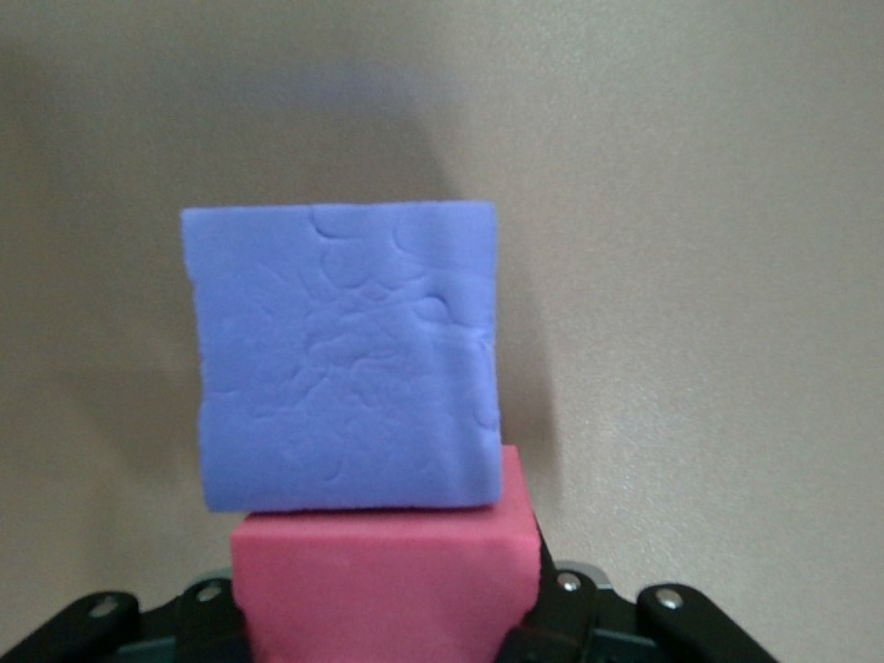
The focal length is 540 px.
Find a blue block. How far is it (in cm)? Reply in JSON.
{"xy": [346, 316], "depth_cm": 10.1}
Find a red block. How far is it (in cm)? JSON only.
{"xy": [333, 586], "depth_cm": 10.3}
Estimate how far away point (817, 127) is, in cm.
15.1
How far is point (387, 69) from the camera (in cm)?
15.3
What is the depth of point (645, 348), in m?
0.16
